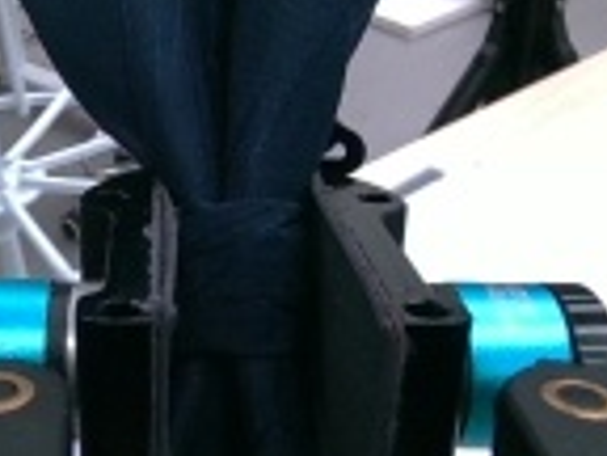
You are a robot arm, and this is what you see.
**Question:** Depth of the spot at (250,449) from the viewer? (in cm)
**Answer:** About 9.8 cm.

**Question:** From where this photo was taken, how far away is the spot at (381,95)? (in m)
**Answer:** I'd estimate 2.093 m.

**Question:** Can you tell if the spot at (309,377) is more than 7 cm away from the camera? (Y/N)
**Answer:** Y

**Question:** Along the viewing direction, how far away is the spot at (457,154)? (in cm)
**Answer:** Roughly 65.1 cm.

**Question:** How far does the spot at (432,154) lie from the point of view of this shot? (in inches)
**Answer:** It's 25.8 in away.

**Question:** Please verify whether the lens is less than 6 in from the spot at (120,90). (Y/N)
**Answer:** Y

